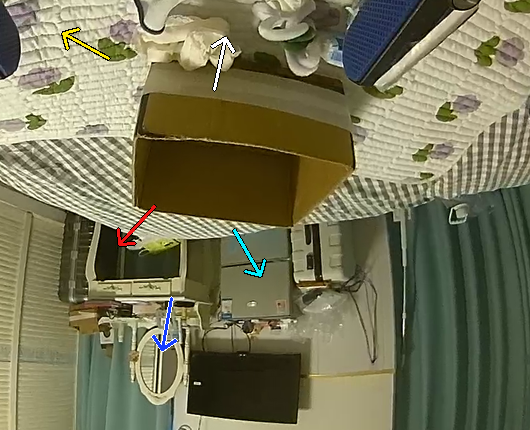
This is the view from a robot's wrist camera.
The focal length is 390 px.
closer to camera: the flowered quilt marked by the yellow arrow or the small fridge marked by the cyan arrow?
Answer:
That's the flowered quilt.
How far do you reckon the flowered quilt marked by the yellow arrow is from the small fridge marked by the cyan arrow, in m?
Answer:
My estimate is 1.81 m.
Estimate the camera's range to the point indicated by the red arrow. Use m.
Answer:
Somewhere near 2.61 m.
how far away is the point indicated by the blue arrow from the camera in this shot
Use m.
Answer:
The camera is 2.42 m from the point indicated by the blue arrow.
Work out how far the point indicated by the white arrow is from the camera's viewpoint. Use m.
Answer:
0.30 m.
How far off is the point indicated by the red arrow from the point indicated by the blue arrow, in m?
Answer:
Close to 0.80 m.
